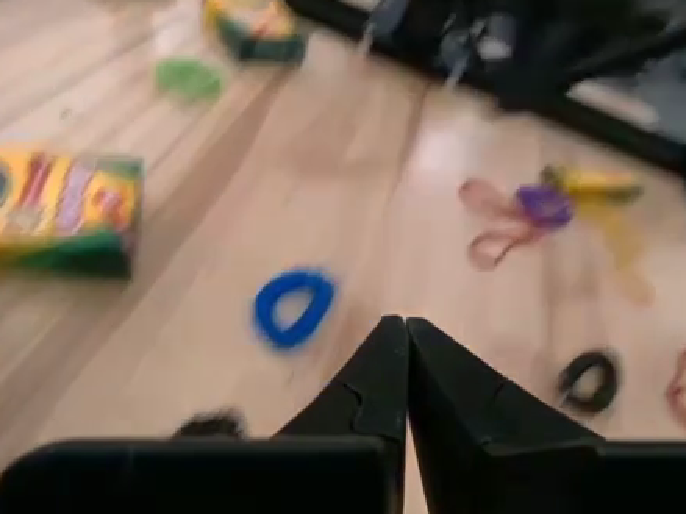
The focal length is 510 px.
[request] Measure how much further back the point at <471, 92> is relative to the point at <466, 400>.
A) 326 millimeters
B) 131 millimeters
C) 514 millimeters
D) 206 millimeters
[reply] C)
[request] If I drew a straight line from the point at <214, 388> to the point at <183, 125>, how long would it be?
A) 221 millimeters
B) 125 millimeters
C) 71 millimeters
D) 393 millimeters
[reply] A)
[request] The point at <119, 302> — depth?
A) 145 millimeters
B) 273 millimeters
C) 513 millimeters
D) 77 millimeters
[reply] B)
